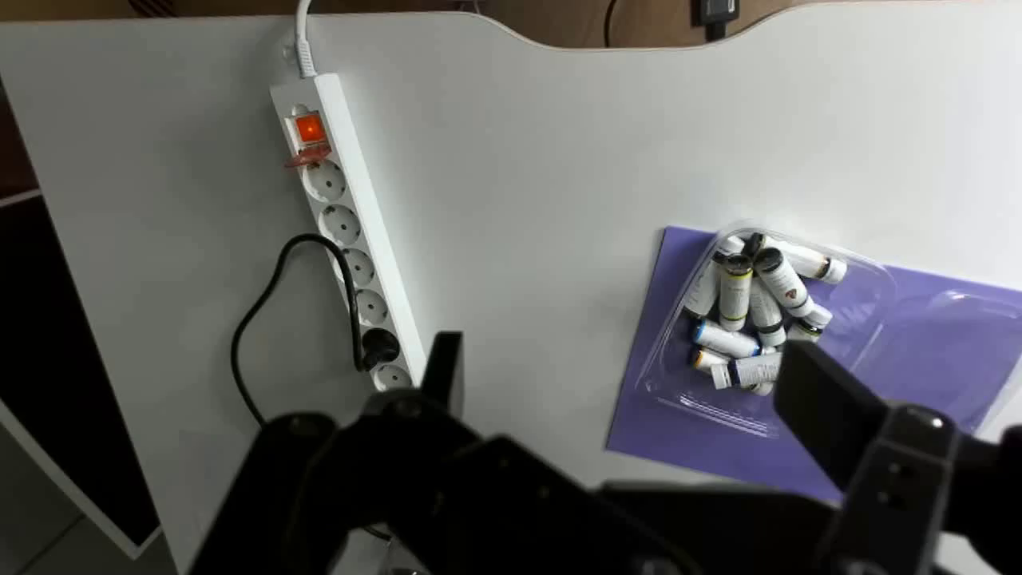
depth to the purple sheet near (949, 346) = 0.522 m
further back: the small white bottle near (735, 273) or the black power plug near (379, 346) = the black power plug
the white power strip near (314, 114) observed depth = 0.500 m
